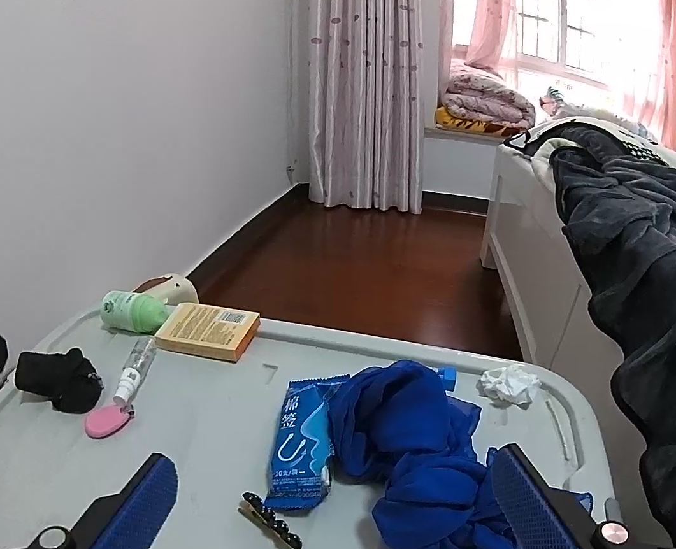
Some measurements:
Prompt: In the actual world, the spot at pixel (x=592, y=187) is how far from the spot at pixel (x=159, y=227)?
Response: 41 in

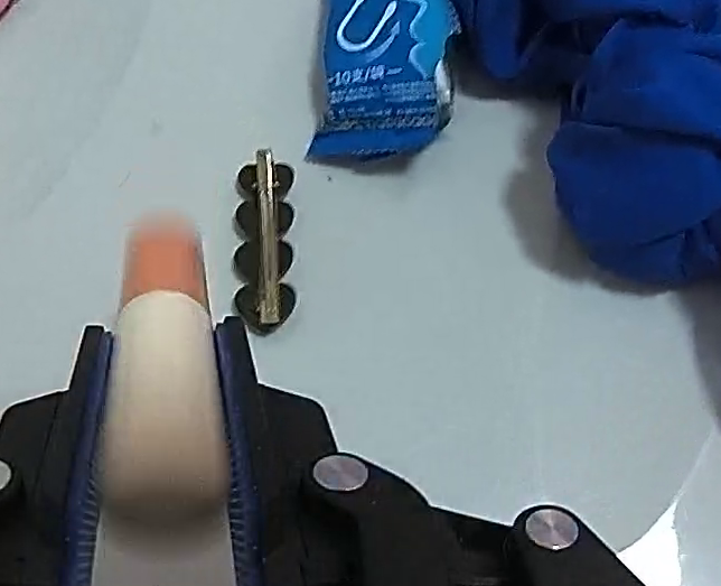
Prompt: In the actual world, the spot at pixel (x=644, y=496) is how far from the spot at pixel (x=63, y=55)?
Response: 11 in

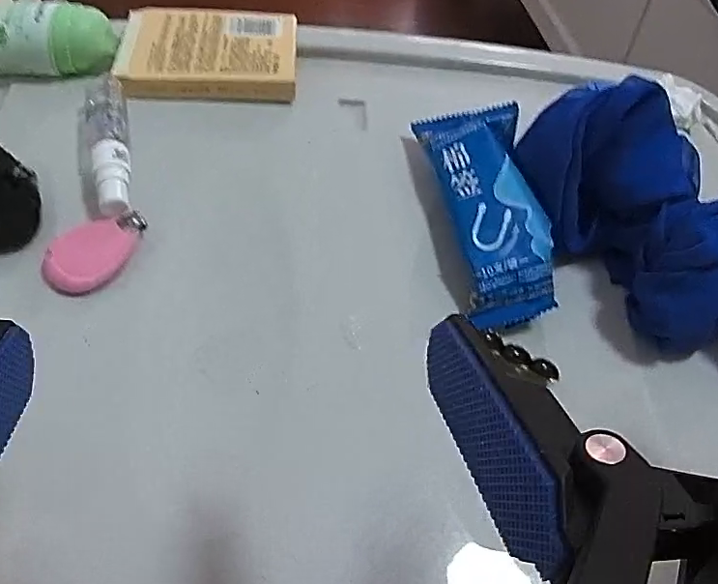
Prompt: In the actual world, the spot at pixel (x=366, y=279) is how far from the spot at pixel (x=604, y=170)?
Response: 5 in

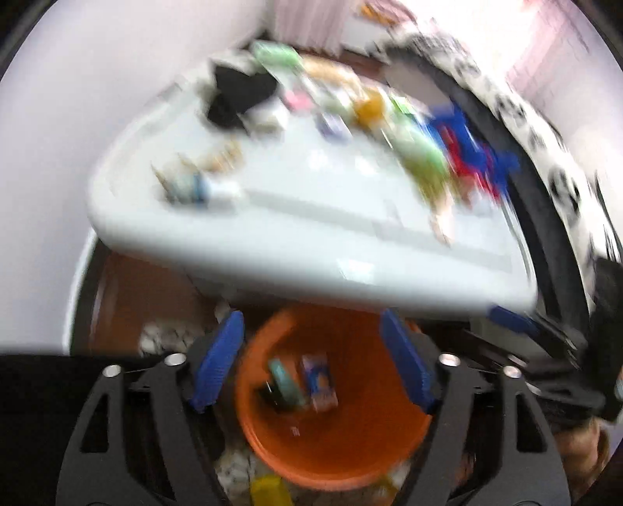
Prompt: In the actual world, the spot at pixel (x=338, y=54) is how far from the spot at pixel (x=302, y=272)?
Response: 86 in

